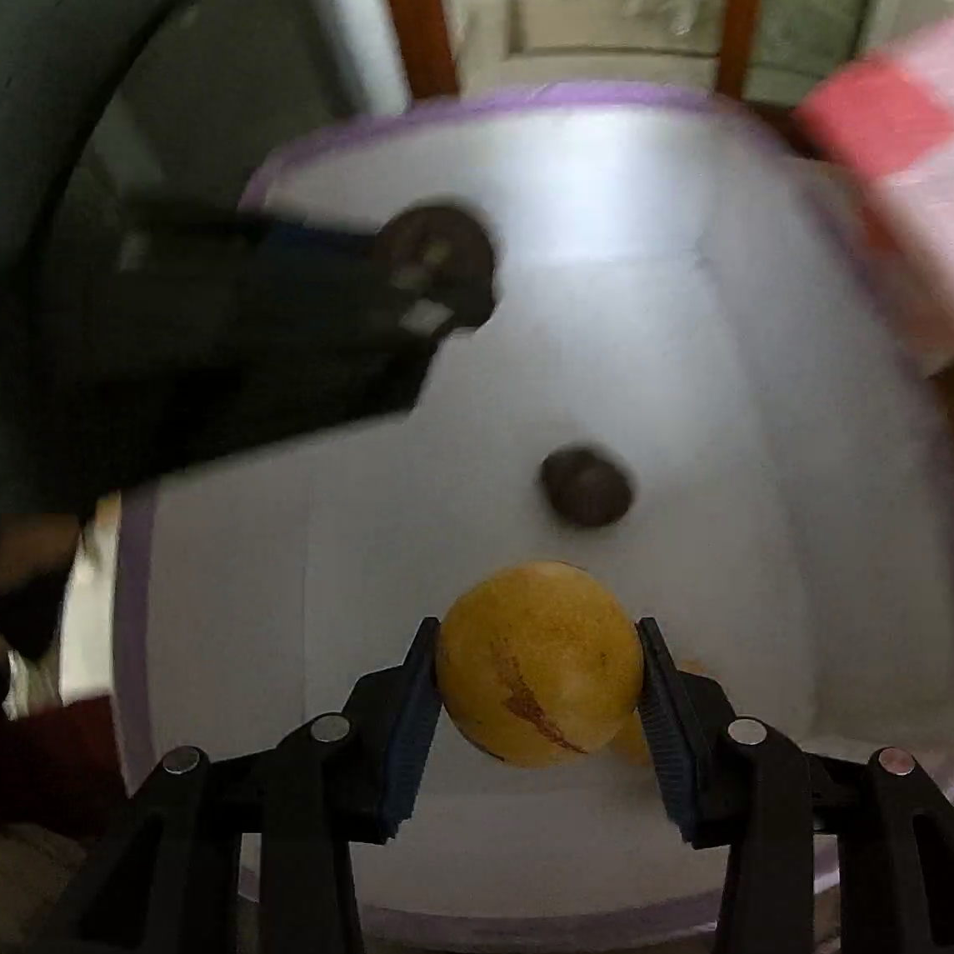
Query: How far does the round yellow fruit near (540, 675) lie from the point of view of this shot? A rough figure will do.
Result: ~0.09 meters
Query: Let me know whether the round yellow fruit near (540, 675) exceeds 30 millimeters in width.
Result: yes
